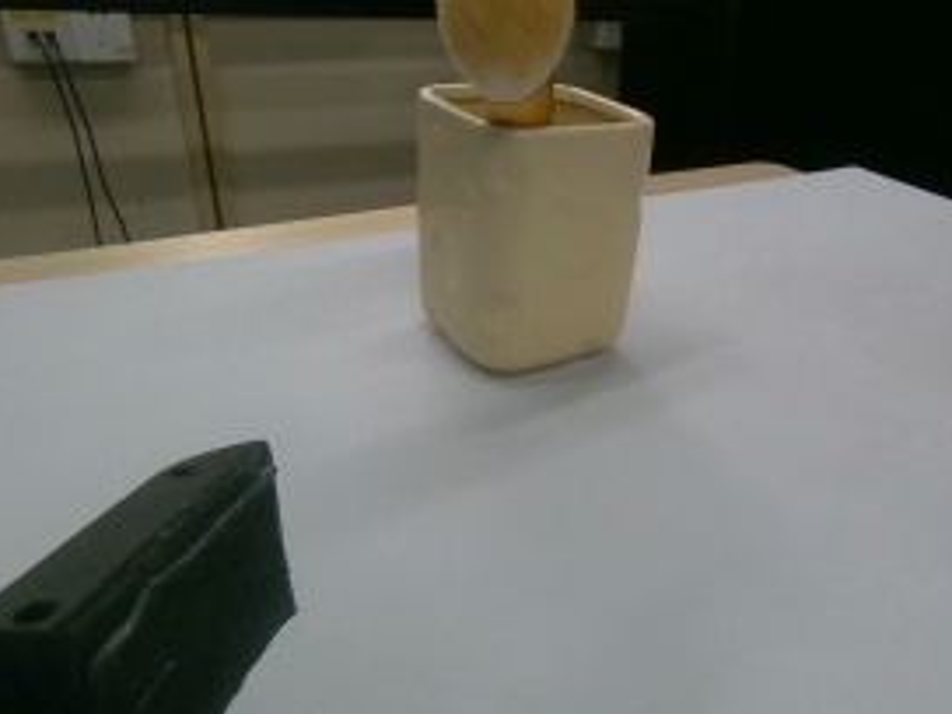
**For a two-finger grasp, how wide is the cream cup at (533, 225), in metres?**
0.098 metres

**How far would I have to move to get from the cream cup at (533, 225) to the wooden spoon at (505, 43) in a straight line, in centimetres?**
7.5 centimetres

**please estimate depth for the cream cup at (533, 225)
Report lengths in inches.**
11.8 inches

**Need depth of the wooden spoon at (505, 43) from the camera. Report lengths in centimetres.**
23.7 centimetres

